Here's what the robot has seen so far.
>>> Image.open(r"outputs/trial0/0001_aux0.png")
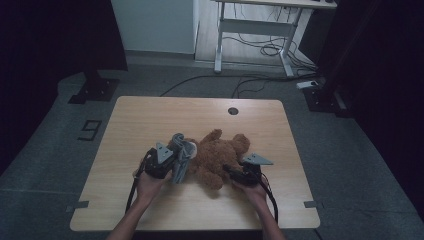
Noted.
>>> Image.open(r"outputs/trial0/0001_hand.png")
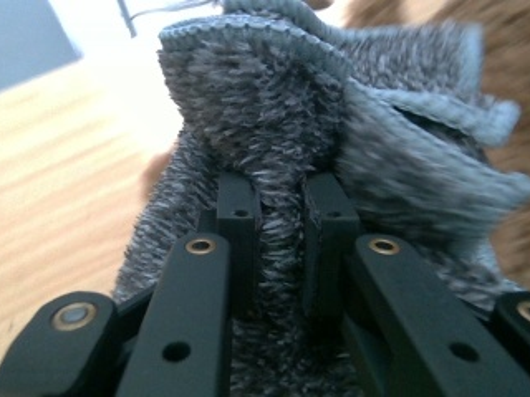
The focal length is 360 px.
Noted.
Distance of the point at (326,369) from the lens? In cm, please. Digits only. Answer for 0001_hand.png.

9.5

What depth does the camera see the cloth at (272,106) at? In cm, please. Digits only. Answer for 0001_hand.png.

10.0

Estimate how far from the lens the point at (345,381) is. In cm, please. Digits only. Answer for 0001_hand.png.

9.4

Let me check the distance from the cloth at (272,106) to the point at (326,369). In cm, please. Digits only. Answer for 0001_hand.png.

7.2

